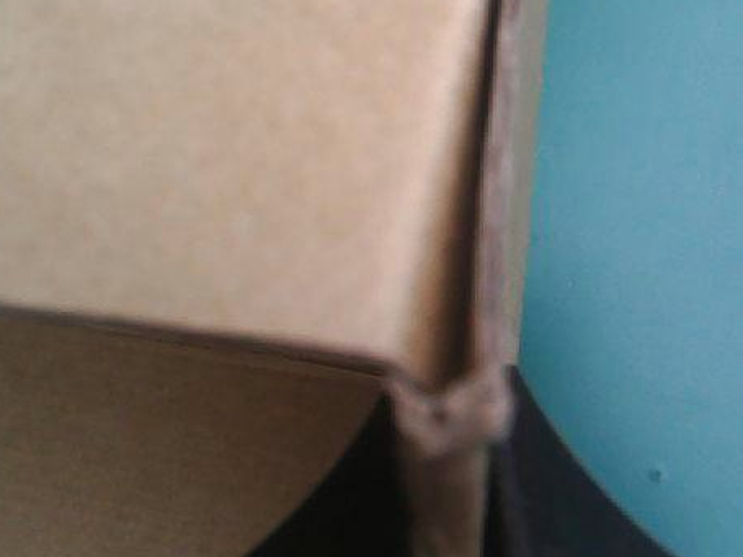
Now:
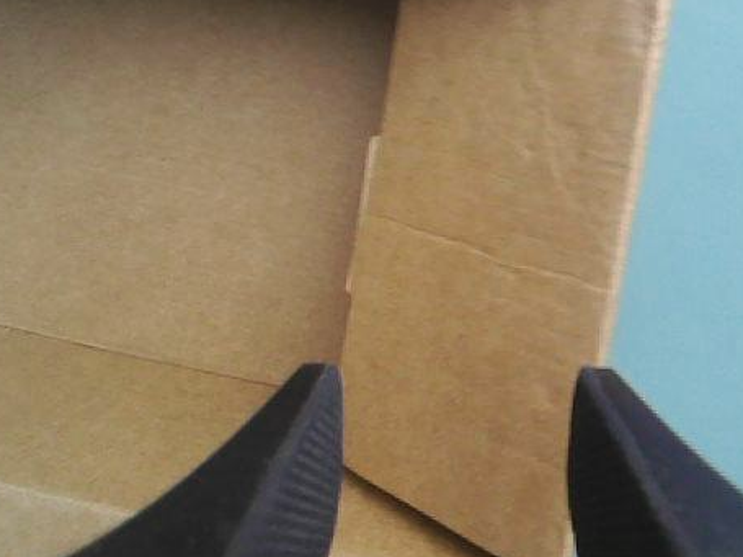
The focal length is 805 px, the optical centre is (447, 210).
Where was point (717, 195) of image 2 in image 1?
out of view
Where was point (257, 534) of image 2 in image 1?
on the gripper
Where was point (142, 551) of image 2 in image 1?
on the gripper
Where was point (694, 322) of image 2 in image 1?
out of view
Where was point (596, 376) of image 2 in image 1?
on the gripper
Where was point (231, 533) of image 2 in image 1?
on the gripper
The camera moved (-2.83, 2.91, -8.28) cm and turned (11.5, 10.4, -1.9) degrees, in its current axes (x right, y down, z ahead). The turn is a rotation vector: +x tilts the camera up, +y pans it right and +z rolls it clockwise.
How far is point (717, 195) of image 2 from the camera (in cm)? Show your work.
Match in image 1: out of view, so can't triangulate
Estimated depth ≈ 39.7 cm
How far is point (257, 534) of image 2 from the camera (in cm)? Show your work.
Match in image 1: it moves with the camera, so can't triangulate
Estimated depth ≈ 7.5 cm
